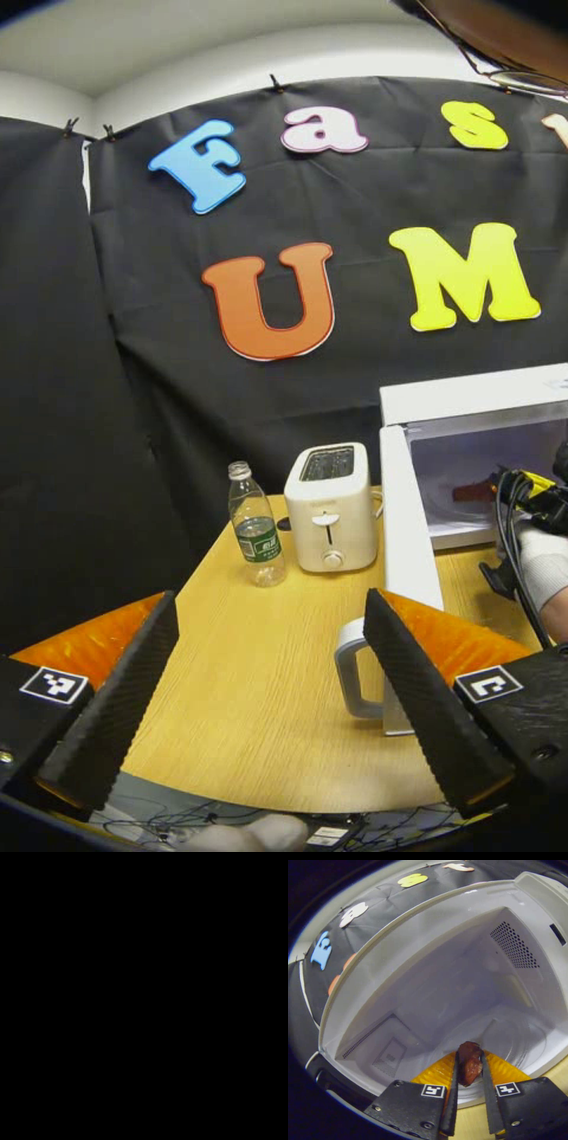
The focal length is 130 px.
Estimate how far from the lens point 541,1053 is.
[A] 107 millimetres
[B] 49 millimetres
[C] 23 millimetres
[A] 107 millimetres

Estimate the camera's range to point 376,931.
[A] 1106 millimetres
[B] 531 millimetres
[B] 531 millimetres

the depth at point 481,1064?
[A] 48 millimetres
[B] 99 millimetres
[C] 23 millimetres
[D] 11 millimetres
[B] 99 millimetres

What is the depth separation between point 501,1055 and point 405,1079, the farther of the two?
[A] 28 millimetres
[B] 41 millimetres
[A] 28 millimetres

Between point 541,1053 and point 376,931, what's the distance?
[A] 448 millimetres
[B] 249 millimetres
[C] 138 millimetres
[D] 805 millimetres
[D] 805 millimetres

I need the actual distance from point 505,1083 to point 481,1064, not the on-screen one.
[A] 31 millimetres
[B] 43 millimetres
[B] 43 millimetres

